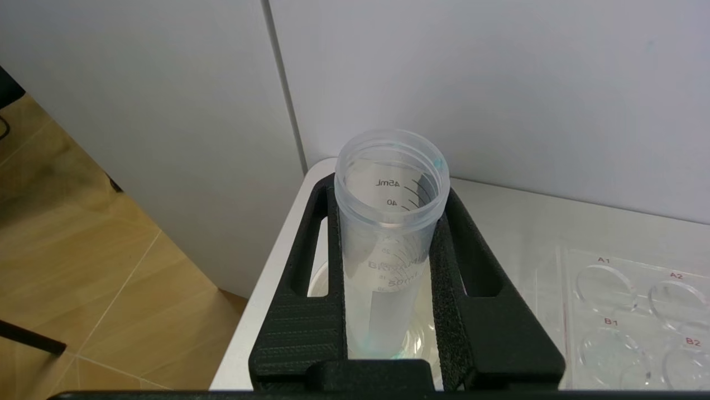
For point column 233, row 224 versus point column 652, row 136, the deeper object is point column 233, row 224.
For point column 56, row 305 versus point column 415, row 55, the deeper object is point column 56, row 305.
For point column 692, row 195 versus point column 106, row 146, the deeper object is point column 106, row 146.
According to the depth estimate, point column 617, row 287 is 10.3 in from the camera.
